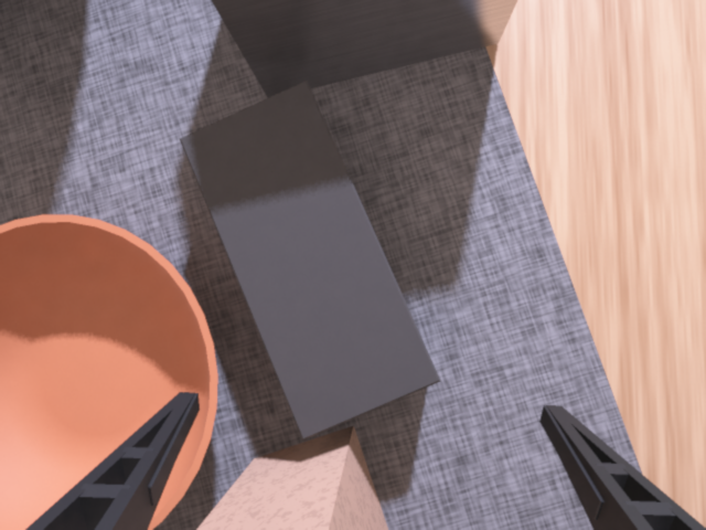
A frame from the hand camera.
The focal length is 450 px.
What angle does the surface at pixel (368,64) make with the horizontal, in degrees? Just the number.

90

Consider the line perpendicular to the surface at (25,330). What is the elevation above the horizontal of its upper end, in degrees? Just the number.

59

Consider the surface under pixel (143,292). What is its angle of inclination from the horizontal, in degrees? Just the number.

34

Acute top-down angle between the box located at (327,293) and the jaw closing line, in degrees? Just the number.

64

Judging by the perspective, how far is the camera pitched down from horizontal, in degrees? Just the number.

84

